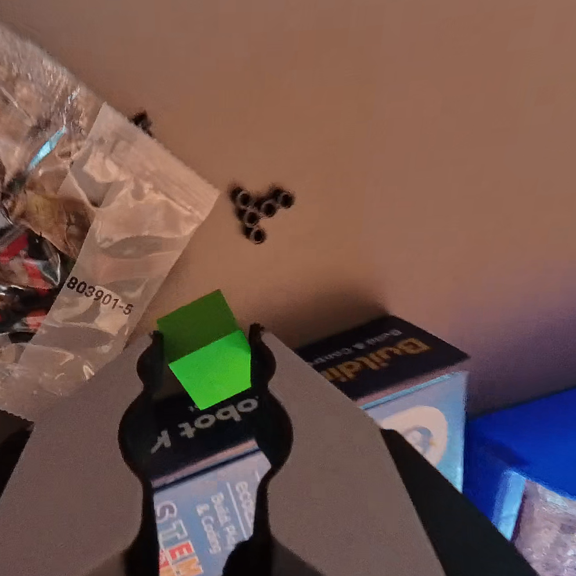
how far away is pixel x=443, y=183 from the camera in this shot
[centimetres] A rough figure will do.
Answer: I'd estimate 24 cm.
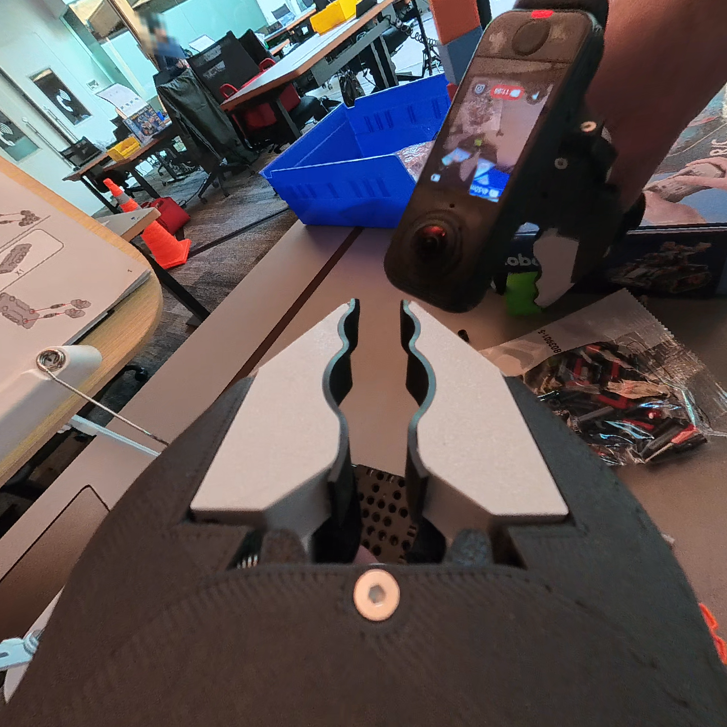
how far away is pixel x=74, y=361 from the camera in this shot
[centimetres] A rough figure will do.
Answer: I'd estimate 19 cm.
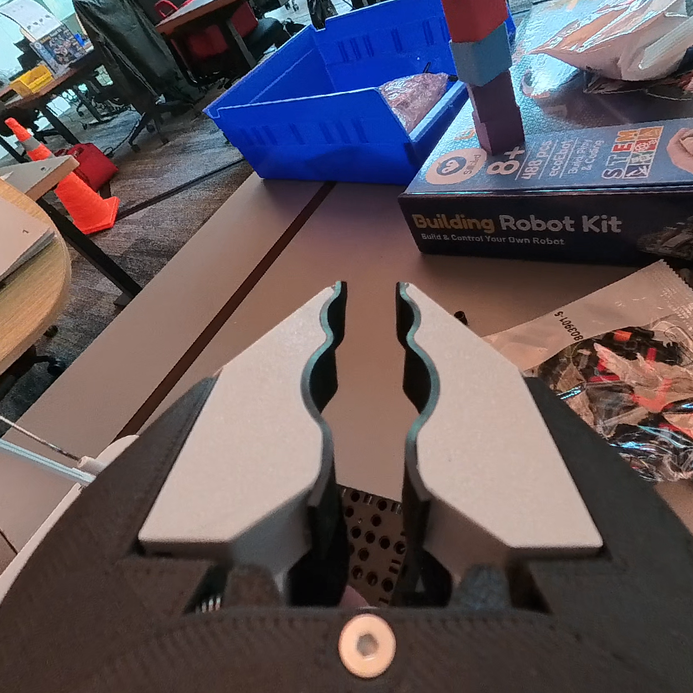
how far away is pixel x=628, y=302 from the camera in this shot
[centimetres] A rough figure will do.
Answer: I'd estimate 25 cm.
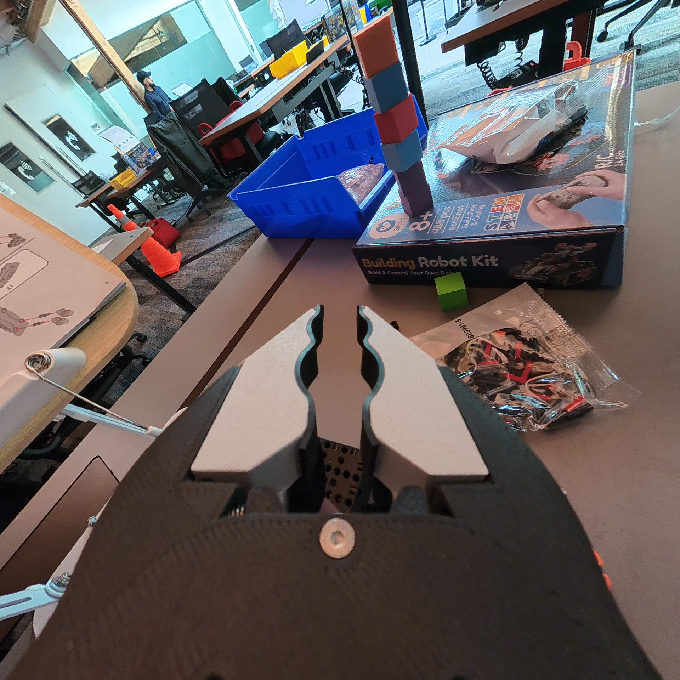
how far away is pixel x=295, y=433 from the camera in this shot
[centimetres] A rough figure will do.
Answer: I'd estimate 7 cm.
